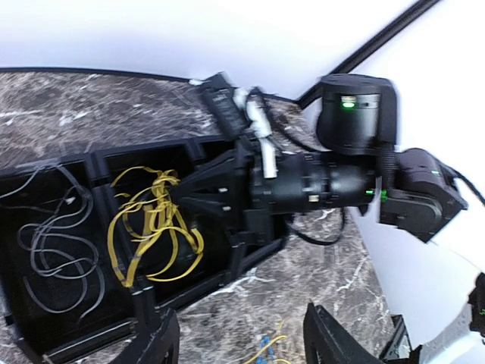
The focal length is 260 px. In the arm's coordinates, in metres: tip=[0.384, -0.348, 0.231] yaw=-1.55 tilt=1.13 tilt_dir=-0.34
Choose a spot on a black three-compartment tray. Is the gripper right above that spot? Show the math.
Black three-compartment tray: pixel (54, 337)
Spot straight below the gripper: (132, 324)
Error right in the picture ≈ -0.074 m
Error up in the picture ≈ -0.029 m
Picture right, in the arm's axes = (cos(yaw), sin(yaw)) = (cos(-1.55), sin(-1.55)) = (0.021, -1.000)
Picture up, in the arm's axes = (-sin(yaw), cos(yaw)) = (1.000, 0.021)
Move = error right × picture right + error up × picture up = -0.074 × (0.021, -1.000) + (-0.029) × (1.000, 0.021) = (-0.031, 0.073) m
Goal = tip + move = (0.384, -0.348) + (-0.031, 0.073) = (0.353, -0.275) m
Distance to move = √((-0.031)² + 0.073²) = 0.079 m
Lined up (within 0.02 m)? 0.079 ≥ 0.02, so no
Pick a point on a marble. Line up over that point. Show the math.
Marble: pixel (54, 114)
Spot straight below the gripper: (132, 324)
Error right in the picture ≈ -0.157 m
Error up in the picture ≈ 0.235 m
Picture right, in the arm's axes = (cos(yaw), sin(yaw)) = (cos(-1.55), sin(-1.55)) = (0.021, -1.000)
Picture up, in the arm's axes = (-sin(yaw), cos(yaw)) = (1.000, 0.021)
Move = error right × picture right + error up × picture up = -0.157 × (0.021, -1.000) + 0.235 × (1.000, 0.021) = (0.232, 0.162) m
Goal = tip + move = (0.384, -0.348) + (0.232, 0.162) = (0.616, -0.186) m
Distance to move = √(0.232² + 0.162²) = 0.283 m
Lined up already (within 0.02 m)? 0.283 ≥ 0.02, so no
